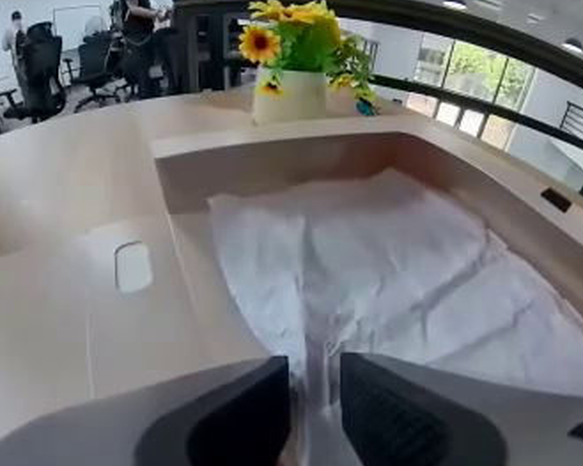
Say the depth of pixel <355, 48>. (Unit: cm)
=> Roughly 30.2 cm.
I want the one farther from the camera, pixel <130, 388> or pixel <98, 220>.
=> That would be pixel <98, 220>.
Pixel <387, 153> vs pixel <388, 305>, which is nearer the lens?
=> Pixel <388, 305> is the nearer one.
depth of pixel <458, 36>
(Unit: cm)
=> 53.7 cm or so.
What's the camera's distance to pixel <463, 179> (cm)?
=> That's 16.5 cm.
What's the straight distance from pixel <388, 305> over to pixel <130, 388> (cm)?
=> Just about 12.3 cm.
